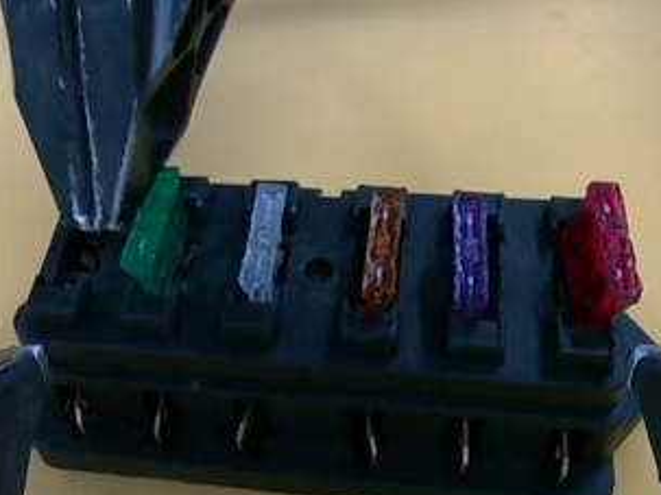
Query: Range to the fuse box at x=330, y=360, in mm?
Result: 124 mm
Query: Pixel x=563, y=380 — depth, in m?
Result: 0.121 m
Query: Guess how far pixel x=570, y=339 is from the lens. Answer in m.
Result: 0.121 m
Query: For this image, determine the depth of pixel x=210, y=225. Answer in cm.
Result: 13.8 cm
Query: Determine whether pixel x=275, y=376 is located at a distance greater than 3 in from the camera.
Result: yes
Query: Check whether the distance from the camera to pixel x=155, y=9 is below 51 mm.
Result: no
